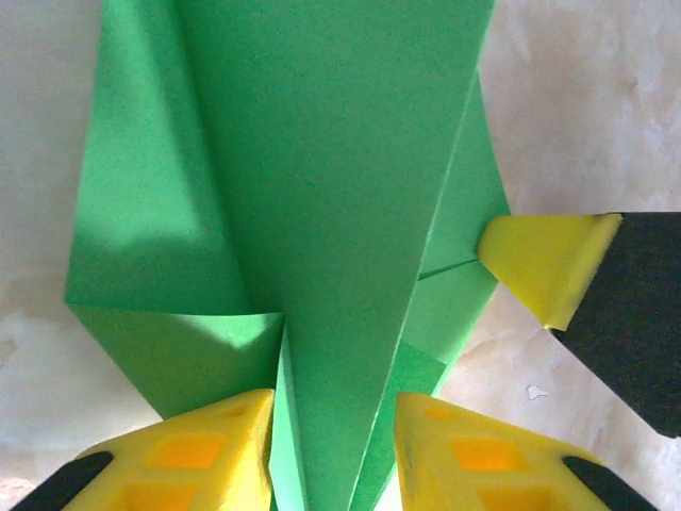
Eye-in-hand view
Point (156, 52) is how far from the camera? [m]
The depth of point (156, 52) is 0.089 meters.
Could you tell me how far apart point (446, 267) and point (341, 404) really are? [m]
Point (446, 267) and point (341, 404) are 0.059 meters apart.
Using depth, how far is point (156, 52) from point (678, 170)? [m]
The distance of point (156, 52) from point (678, 170) is about 0.279 meters.
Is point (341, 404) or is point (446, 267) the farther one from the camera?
Comparing how far point (341, 404) and point (446, 267) are from the camera, the farther is point (446, 267).
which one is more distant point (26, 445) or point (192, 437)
Between point (26, 445) and point (192, 437), the one lying at greater depth is point (26, 445).
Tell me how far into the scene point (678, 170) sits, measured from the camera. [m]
From the viewpoint of this photo, point (678, 170) is 0.238 meters away.
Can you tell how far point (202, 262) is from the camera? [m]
The camera is separated from point (202, 262) by 0.098 meters.
